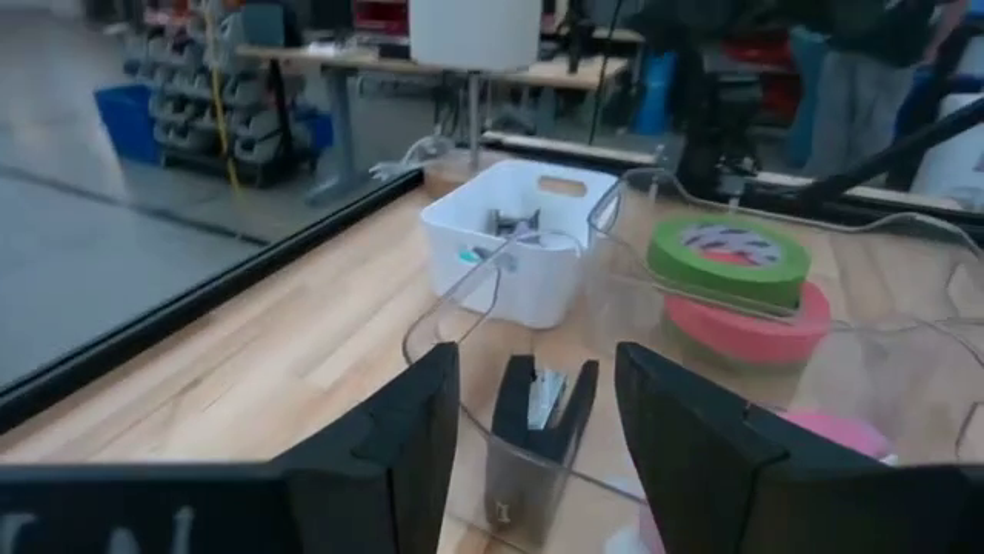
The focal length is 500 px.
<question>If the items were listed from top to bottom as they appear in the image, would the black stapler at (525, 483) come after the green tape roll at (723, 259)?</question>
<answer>Yes</answer>
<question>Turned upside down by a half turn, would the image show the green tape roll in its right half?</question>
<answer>No</answer>
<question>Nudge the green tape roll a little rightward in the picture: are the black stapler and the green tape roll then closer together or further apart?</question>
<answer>Further apart</answer>
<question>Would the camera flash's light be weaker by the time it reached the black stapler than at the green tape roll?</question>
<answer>No</answer>
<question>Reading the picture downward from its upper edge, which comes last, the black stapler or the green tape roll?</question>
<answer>The black stapler</answer>
